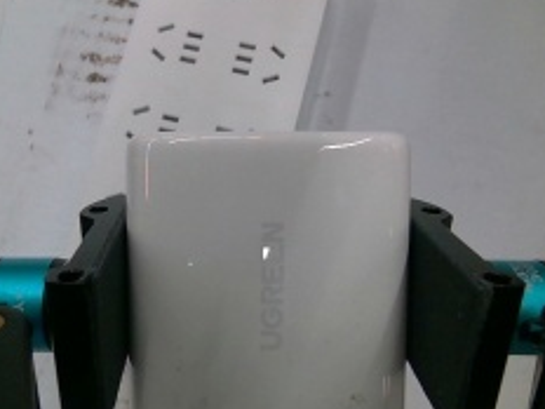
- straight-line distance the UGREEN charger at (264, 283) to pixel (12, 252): 21.3 centimeters
